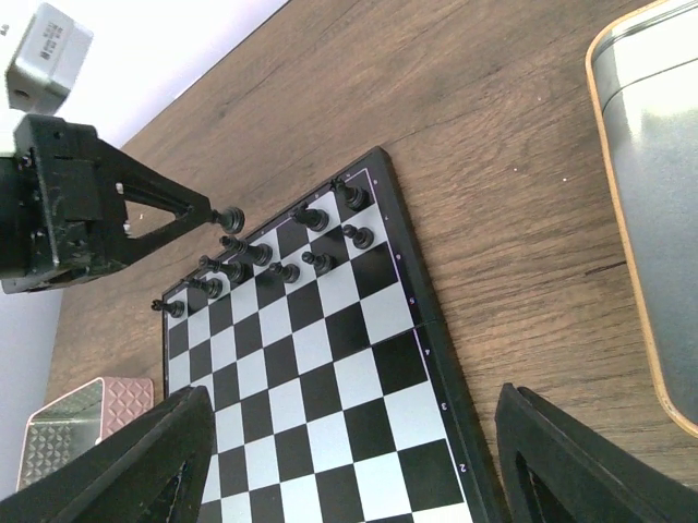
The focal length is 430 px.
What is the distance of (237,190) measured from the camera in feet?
1.451

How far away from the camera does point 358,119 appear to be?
0.362m

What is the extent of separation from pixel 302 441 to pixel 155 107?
22.45 inches

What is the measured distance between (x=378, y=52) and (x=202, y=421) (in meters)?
0.357

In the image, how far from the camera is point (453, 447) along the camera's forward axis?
0.743ft

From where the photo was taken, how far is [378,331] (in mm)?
273

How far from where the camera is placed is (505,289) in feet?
0.814

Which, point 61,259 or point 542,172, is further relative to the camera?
point 542,172

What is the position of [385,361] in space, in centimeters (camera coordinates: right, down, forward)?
(2.4, 6.2, 26.5)

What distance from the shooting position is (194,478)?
8.6 cm

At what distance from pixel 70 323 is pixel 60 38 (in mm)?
524

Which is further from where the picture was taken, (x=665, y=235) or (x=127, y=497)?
(x=665, y=235)

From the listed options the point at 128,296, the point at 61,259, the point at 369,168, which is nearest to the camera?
the point at 61,259

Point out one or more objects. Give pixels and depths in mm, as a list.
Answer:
- pink tray (76, 425): 507 mm

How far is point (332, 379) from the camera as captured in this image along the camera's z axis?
28.4cm

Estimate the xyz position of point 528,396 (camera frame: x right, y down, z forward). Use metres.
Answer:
(0.036, 0.027, 0.084)

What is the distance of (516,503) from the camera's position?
0.085m

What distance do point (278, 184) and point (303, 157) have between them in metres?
0.036
